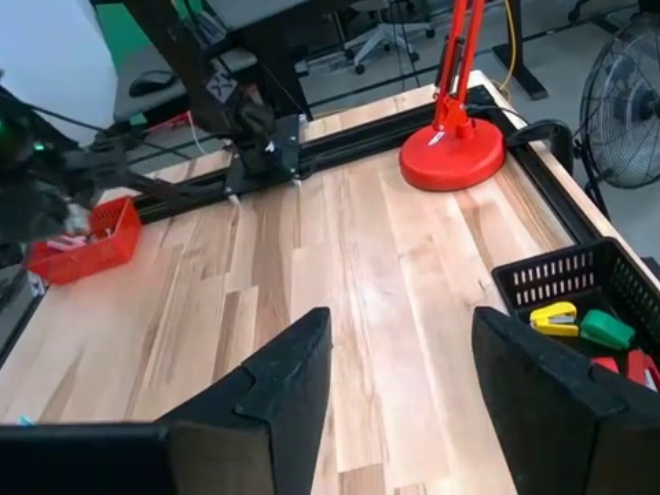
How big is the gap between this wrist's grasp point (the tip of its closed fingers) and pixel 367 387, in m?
0.325

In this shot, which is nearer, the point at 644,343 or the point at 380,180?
the point at 644,343

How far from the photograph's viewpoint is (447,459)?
34.1cm

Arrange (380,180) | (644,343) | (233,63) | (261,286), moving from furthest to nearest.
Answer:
1. (233,63)
2. (380,180)
3. (261,286)
4. (644,343)

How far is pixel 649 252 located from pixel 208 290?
1456mm

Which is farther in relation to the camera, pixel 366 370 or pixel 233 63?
pixel 233 63

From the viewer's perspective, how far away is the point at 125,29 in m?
3.280

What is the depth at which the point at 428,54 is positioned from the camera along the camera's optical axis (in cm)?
308.1

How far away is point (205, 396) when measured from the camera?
0.066 metres

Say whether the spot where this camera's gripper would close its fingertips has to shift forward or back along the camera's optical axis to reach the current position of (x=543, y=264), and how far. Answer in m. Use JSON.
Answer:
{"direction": "forward", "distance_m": 0.278}

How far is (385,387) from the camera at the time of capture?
0.406 meters

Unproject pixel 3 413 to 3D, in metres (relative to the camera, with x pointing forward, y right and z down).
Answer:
(0.550, -0.381, 0.194)

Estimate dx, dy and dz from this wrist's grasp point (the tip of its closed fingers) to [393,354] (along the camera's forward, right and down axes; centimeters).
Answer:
(32.0, 4.3, 8.5)

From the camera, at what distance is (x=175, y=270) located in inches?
25.62

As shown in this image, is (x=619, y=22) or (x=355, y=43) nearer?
(x=619, y=22)

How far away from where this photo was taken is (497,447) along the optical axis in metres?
0.335

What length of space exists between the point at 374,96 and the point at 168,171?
220.0 centimetres

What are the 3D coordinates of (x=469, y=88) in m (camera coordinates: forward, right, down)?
(0.713, 0.231, -0.261)

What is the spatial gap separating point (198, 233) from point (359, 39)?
3.190m

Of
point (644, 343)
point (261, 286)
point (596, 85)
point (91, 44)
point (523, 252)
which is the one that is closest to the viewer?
point (644, 343)

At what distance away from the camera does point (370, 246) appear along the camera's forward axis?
0.550m

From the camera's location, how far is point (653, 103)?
55.75 inches

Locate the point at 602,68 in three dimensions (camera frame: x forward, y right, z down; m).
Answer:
(1.345, 0.875, -0.576)

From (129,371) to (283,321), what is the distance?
0.623ft

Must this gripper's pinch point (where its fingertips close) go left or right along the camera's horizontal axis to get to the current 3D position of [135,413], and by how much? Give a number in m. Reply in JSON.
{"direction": "left", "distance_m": 0.223}

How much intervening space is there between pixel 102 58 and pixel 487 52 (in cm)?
272.6

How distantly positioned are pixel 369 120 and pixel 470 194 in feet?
0.997
